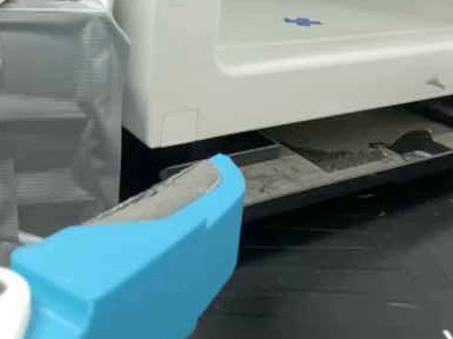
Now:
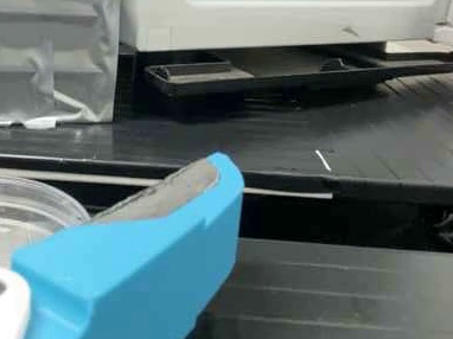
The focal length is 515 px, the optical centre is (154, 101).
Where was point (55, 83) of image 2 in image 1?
[20, 222]
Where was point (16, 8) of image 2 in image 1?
out of view
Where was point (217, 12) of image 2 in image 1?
[264, 80]
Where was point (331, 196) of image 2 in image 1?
out of view
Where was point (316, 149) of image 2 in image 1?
[442, 327]
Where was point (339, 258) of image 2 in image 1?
out of view
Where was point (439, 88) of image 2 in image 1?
out of view
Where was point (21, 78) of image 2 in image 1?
out of view
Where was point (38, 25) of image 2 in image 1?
out of view
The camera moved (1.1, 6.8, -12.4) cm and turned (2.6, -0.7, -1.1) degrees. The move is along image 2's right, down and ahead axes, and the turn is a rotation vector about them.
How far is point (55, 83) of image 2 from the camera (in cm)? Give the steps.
In image 1: (20, 222)
Lens distortion: small
With the camera's turn undone = (20, 222) rotated by (-2.6, 0.7, 1.1) degrees = (23, 244)
Disparity in y = 244 - 83 = 161 px
Pixels from centre = 244 - 101 = 143 px
Depth = (focal length * move down - pixels from centre * move ahead) / disparity = (515 * 6.8 - 143 * (-12.4)) / 161 = (3502 - (-1773.2)) / 161 = 5275.2 / 161 = 32.8 cm
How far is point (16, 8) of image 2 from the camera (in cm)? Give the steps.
In image 1: out of view, so can't triangulate
Depth by eye: about 31.0 cm
